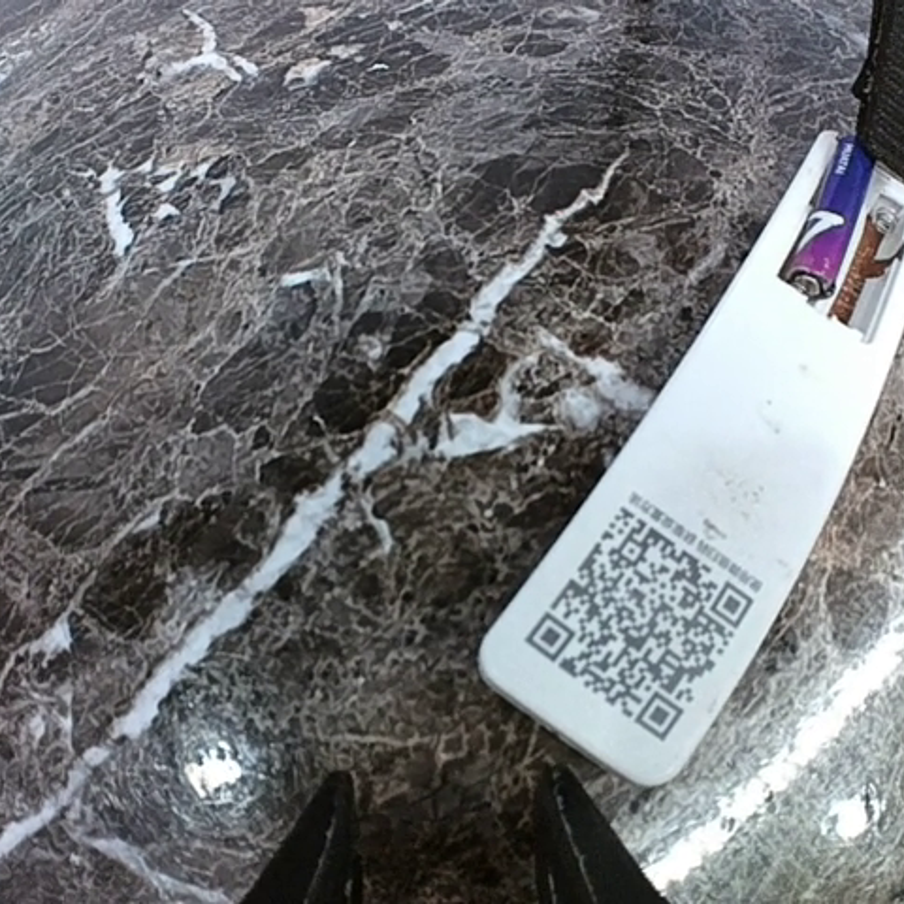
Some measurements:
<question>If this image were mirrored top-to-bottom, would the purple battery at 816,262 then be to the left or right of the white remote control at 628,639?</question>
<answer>right</answer>
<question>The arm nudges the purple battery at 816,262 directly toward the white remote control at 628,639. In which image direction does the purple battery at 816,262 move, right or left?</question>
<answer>left</answer>
